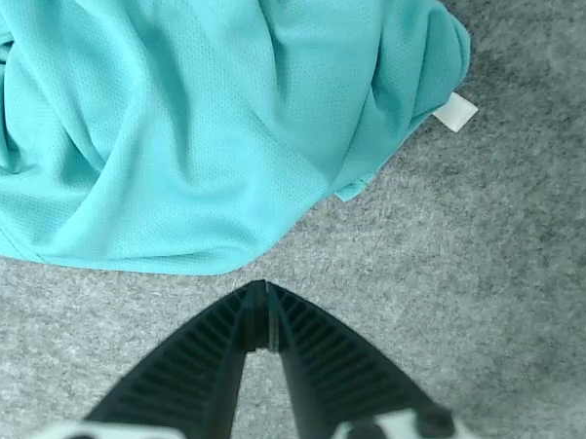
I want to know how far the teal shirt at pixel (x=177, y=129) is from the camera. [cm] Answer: 16.3cm
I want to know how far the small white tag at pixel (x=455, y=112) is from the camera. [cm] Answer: 17.4cm
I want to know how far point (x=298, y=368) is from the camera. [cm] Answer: 9.7cm
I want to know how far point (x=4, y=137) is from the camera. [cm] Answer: 17.6cm
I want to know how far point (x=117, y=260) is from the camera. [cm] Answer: 19.9cm
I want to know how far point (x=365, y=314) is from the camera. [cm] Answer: 22.3cm
